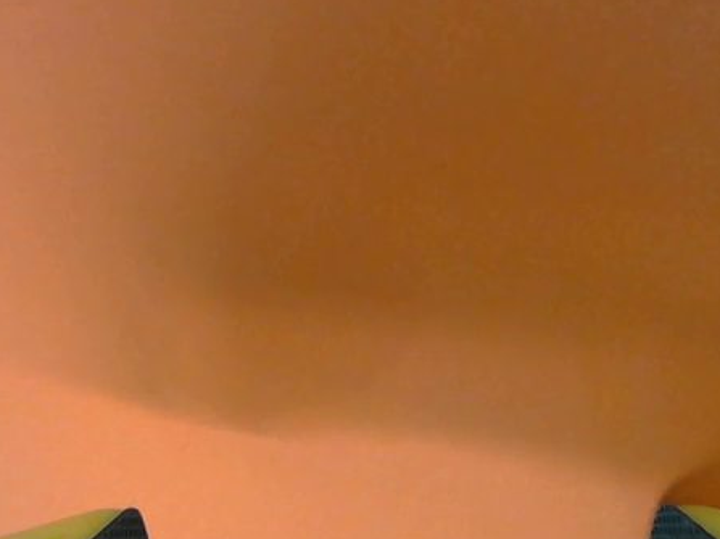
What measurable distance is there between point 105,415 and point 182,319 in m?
0.030

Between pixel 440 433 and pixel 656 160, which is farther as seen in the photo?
pixel 440 433

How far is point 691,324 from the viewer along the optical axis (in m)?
0.078

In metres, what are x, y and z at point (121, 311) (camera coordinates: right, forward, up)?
(-0.040, 0.107, -0.007)

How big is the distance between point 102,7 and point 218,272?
3.9 centimetres

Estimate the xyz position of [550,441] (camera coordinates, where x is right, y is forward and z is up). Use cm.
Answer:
(2.8, 9.0, -2.5)

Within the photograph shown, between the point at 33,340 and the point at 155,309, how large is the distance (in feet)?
0.095

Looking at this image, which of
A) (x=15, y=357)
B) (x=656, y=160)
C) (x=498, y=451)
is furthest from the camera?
(x=15, y=357)

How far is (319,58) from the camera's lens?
81 millimetres

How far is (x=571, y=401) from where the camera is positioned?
0.286 ft

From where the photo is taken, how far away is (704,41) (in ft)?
0.219

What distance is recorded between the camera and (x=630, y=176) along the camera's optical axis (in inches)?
2.92

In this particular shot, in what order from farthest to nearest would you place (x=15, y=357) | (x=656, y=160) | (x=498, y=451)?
(x=15, y=357) → (x=498, y=451) → (x=656, y=160)

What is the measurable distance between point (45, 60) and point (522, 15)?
0.219ft

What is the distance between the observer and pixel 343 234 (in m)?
0.089

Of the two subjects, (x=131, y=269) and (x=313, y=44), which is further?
(x=131, y=269)

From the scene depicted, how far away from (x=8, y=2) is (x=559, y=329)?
89 mm

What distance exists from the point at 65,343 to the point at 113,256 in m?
0.023

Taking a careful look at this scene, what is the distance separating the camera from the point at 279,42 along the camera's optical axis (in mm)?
82

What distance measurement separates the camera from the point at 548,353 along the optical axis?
0.085m

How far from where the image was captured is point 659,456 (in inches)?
3.38

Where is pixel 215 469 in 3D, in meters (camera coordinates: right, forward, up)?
(-0.026, 0.114, -0.036)
